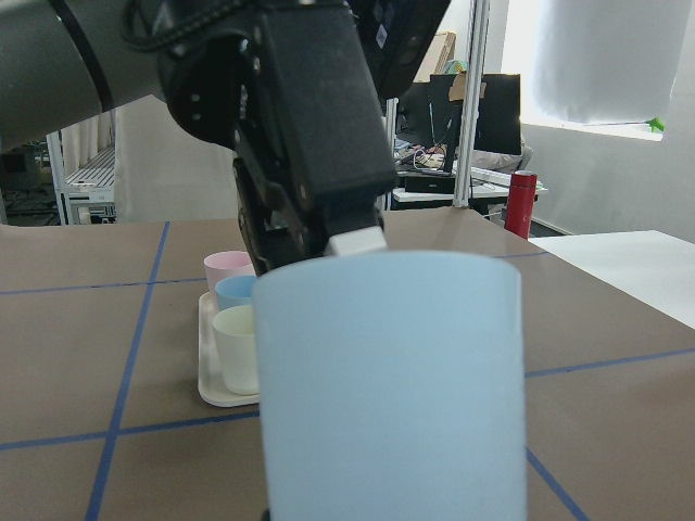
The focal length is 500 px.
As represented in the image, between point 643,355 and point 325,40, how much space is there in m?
0.66

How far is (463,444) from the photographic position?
0.421 ft

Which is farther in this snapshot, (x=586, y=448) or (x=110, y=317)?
(x=110, y=317)

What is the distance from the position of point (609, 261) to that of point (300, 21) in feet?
4.37

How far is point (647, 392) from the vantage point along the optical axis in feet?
1.95

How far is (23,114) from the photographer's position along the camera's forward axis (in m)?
0.27

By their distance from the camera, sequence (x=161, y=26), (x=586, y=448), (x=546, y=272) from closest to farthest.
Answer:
(x=161, y=26)
(x=586, y=448)
(x=546, y=272)

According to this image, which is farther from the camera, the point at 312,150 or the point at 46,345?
the point at 46,345

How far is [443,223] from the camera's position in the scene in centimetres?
127.1

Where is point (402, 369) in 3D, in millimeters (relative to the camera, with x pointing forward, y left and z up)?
(126, -13, -28)

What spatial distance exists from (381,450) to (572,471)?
427mm

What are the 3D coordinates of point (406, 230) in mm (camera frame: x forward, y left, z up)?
(1204, -139, 68)

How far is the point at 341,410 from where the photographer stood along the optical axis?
12.8cm

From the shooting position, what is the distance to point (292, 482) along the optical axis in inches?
5.38

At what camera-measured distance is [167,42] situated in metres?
0.23

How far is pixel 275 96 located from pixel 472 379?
133mm

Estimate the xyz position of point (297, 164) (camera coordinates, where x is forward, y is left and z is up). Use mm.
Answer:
(195, 20, 37)

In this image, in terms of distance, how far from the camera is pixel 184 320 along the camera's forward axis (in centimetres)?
74.5

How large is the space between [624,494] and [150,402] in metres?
0.48

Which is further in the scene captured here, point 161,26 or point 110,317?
point 110,317

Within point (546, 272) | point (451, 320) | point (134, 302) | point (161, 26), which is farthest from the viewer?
point (546, 272)

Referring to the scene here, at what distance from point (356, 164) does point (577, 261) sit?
4.184 feet

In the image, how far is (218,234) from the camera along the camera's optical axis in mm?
1143
